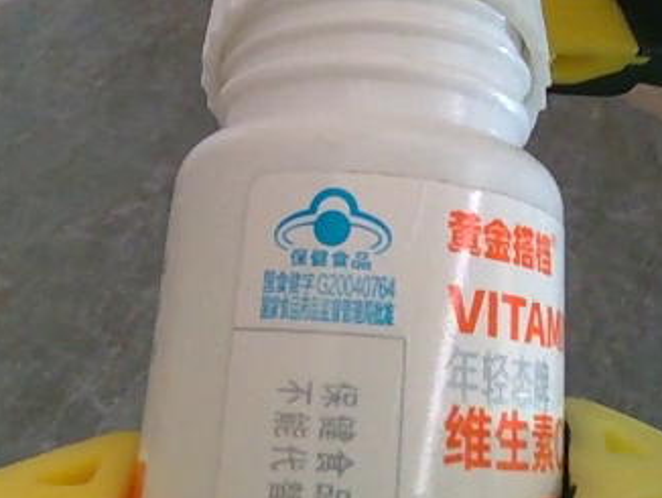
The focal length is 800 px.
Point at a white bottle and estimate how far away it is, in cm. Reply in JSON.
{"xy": [352, 429], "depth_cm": 6.4}
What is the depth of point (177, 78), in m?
0.552
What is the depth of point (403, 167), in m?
0.069
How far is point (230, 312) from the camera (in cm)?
6.9
